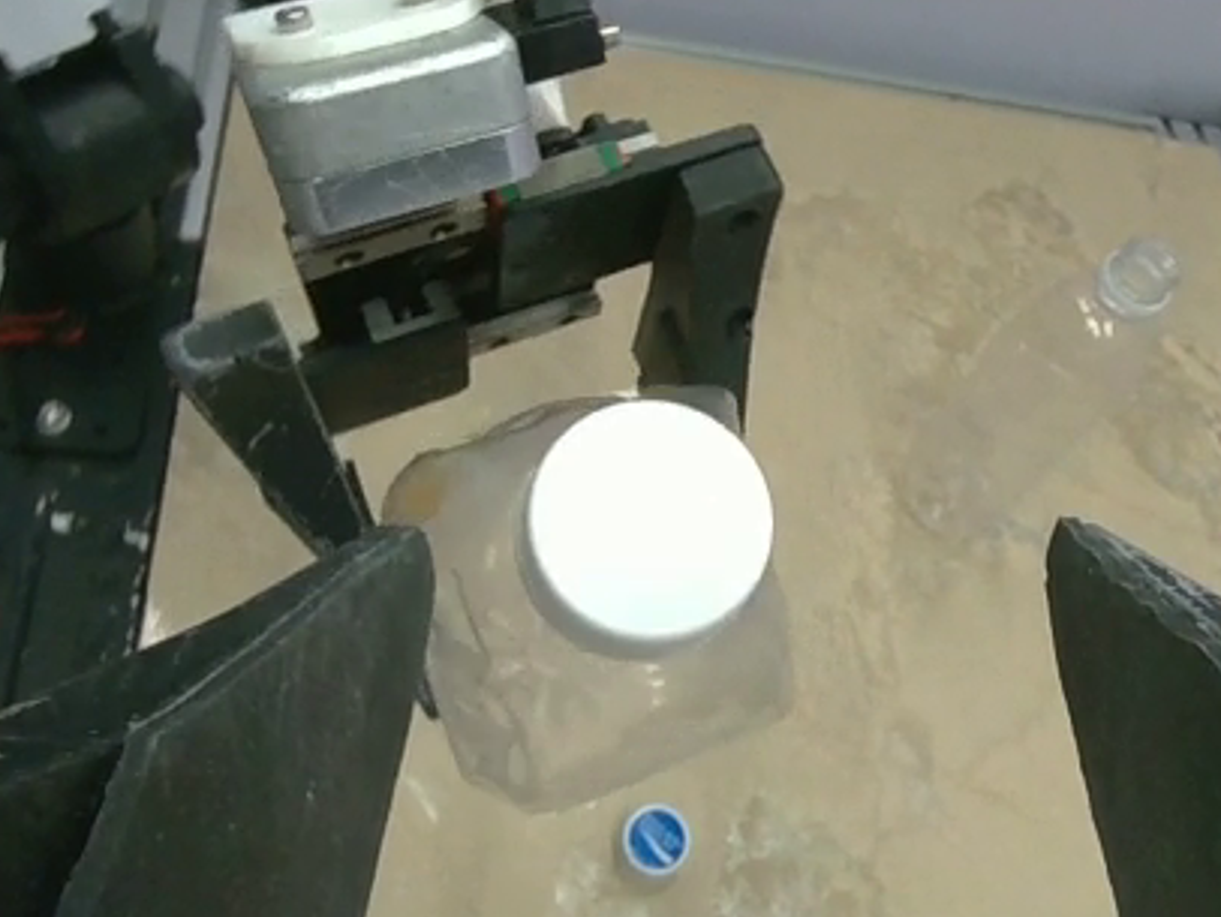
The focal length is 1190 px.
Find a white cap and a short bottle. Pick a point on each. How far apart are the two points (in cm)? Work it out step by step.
White cap: at (648, 509), depth: about 18.3 cm
Short bottle: at (608, 626), depth: about 17.6 cm
Difference across the image: about 1.8 cm
Depth difference = 18.3 - 17.6 = 0.7 cm
Total distance = sqrt(difference across the image^2 + depth difference^2) = sqrt(1.8^2 + 0.7^2) = 1.9 cm
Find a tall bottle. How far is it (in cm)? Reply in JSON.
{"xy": [1057, 371], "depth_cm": 53.5}
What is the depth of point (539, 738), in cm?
20.0
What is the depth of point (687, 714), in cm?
19.1
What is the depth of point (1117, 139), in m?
0.88
